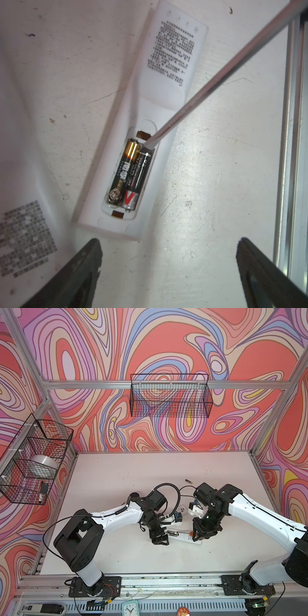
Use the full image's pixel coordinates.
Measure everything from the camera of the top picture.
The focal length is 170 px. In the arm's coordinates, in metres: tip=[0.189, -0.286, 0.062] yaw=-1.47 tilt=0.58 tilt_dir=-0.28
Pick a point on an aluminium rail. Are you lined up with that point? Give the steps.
Aluminium rail: at (305, 159)
Where the gripper would land: (152, 219)
Gap right in the image: about 0.177 m
Gap up in the image: about 0.048 m
Image right, in the arm's axes = (cos(yaw), sin(yaw)) = (cos(-1.47), sin(-1.47)) = (0.101, -0.995)
Image up, in the arm's axes = (-sin(yaw), cos(yaw)) = (0.995, 0.101)
Move = gap right * image right + gap up * image up = 0.177 * (0.101, -0.995) + 0.048 * (0.995, 0.101) = (0.066, -0.171) m
Target = tip + move = (0.189, -0.286) + (0.066, -0.171) = (0.255, -0.457) m
Length of the move = sqrt(0.066^2 + (-0.171)^2) = 0.183 m
Lined up (within 0.02 m)? 0.183 >= 0.02, so no
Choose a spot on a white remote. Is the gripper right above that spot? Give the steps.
White remote: at (163, 61)
Where the gripper would land: (152, 219)
Gap right in the image: about 0.005 m
Gap up in the image: about 0.122 m
Image right, in the arm's axes = (cos(yaw), sin(yaw)) = (cos(-1.47), sin(-1.47)) = (0.101, -0.995)
Image up, in the arm's axes = (-sin(yaw), cos(yaw)) = (0.995, 0.101)
Move = gap right * image right + gap up * image up = 0.005 * (0.101, -0.995) + 0.122 * (0.995, 0.101) = (0.122, 0.007) m
Target = tip + move = (0.189, -0.286) + (0.122, 0.007) = (0.311, -0.279) m
Length of the move = sqrt(0.122^2 + 0.007^2) = 0.122 m
Lined up (within 0.02 m)? 0.122 >= 0.02, so no
